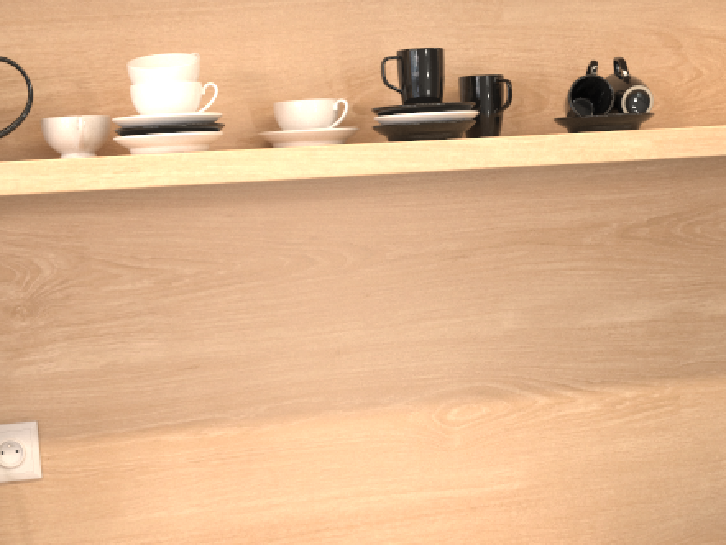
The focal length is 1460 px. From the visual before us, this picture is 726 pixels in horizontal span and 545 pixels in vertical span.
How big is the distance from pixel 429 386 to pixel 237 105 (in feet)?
1.69

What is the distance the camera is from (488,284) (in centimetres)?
226

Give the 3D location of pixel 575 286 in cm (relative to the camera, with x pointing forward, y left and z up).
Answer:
(230, -33, -2)

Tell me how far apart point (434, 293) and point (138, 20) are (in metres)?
0.59

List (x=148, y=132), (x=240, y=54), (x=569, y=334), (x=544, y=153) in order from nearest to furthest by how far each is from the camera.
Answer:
(x=148, y=132) < (x=544, y=153) < (x=240, y=54) < (x=569, y=334)

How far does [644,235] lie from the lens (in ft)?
7.64

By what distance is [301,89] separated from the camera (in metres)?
2.16

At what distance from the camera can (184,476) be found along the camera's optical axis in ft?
7.01

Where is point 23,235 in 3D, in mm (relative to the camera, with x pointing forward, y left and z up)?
(2053, 478, 52)

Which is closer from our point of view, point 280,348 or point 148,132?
point 148,132

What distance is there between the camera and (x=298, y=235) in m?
2.17

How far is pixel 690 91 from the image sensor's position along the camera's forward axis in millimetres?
2338

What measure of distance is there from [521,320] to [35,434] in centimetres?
76

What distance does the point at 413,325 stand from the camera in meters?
2.23

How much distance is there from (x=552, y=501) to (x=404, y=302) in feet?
1.34

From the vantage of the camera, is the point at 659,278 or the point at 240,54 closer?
the point at 240,54

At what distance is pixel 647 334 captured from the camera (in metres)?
2.34

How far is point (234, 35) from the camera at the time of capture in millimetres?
2125

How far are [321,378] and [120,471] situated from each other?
33 centimetres

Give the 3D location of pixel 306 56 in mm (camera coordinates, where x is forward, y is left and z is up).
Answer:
(2158, 83, 313)

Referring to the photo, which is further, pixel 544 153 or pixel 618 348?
pixel 618 348

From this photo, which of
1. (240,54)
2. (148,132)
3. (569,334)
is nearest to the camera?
(148,132)

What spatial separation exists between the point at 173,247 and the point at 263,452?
0.34 metres
